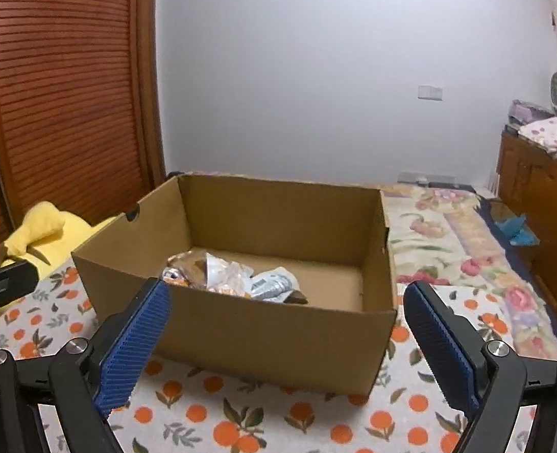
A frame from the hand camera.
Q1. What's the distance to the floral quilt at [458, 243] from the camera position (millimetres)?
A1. 978

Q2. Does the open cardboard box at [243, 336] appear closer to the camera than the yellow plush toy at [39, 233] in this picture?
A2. yes

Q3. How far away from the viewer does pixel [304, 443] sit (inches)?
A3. 9.0

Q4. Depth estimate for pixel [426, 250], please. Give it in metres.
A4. 0.955

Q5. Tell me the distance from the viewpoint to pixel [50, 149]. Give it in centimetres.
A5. 76.9

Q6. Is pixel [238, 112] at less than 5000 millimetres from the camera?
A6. yes

